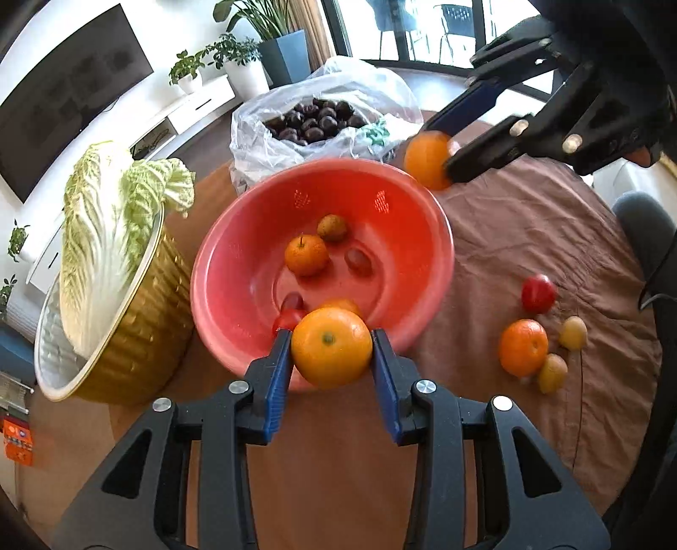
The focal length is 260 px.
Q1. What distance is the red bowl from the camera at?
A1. about 8.9 inches

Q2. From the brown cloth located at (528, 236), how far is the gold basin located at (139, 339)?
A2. about 14.0 inches

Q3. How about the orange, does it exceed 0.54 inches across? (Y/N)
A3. Y

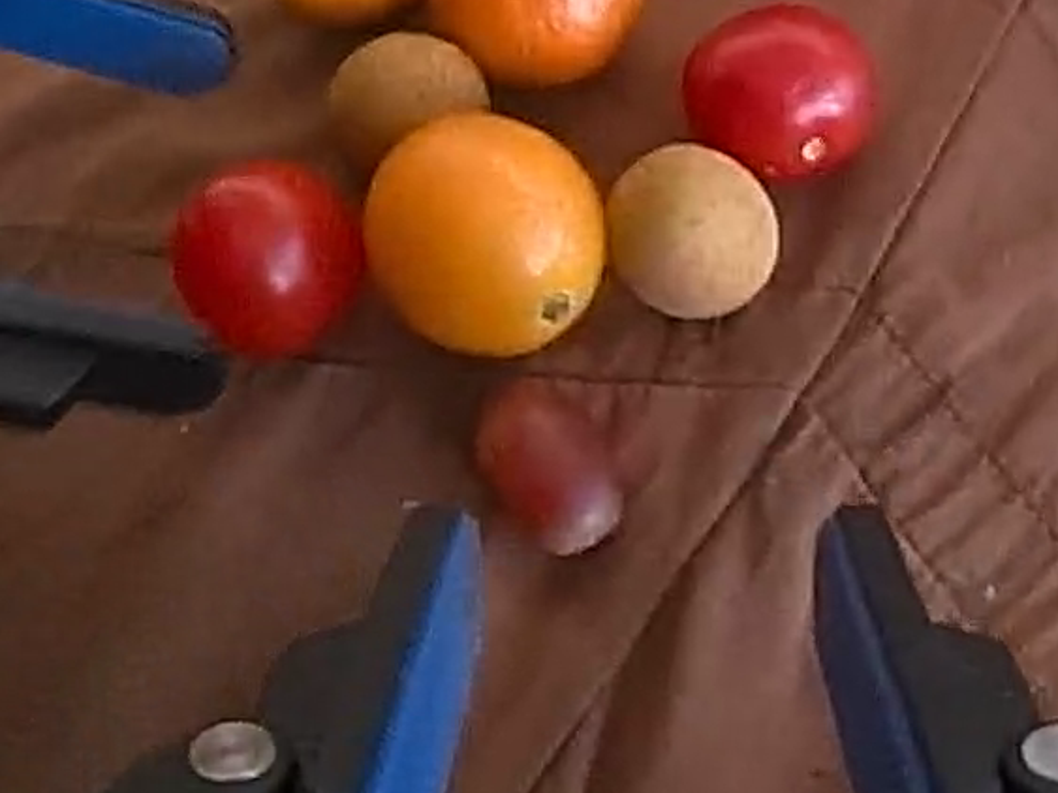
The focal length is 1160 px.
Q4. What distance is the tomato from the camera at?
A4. about 6.5 inches

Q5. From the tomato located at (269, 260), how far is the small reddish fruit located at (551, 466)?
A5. about 2.1 inches

